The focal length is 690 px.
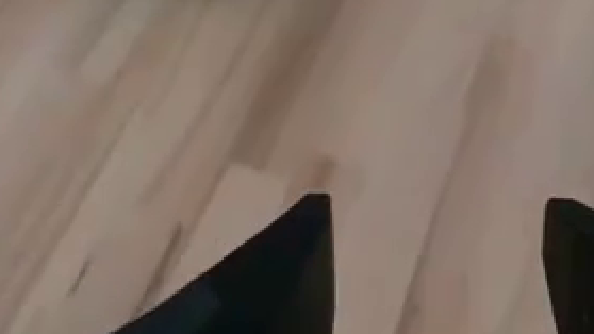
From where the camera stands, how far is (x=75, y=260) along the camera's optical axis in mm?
434

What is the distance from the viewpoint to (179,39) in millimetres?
488

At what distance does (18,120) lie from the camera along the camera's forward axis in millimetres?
464

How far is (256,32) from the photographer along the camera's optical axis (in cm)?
49.2

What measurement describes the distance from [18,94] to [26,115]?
0.055ft

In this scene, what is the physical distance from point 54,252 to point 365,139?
203mm

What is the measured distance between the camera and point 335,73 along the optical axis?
0.48m

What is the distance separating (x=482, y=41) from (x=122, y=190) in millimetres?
271

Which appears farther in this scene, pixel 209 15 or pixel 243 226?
pixel 209 15

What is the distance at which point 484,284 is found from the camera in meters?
0.43

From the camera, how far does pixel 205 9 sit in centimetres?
49.7

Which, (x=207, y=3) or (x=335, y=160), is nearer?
(x=335, y=160)

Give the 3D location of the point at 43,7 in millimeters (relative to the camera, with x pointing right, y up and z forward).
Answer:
(-172, 111, 494)

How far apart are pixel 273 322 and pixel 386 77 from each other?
0.43 m

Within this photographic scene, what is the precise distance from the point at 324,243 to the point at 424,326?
1.157 ft

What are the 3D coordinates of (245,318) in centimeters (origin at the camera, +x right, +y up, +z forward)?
(-0.5, -1.4, 6.8)

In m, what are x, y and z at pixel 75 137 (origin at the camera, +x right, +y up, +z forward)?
(-0.139, 0.020, 0.460)

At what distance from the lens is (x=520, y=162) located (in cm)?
46.3

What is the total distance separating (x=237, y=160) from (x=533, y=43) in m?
0.23

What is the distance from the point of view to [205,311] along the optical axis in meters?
0.07

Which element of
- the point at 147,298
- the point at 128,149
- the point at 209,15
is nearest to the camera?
the point at 147,298

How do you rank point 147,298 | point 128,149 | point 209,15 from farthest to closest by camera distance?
point 209,15 → point 128,149 → point 147,298

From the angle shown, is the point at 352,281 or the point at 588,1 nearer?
the point at 352,281
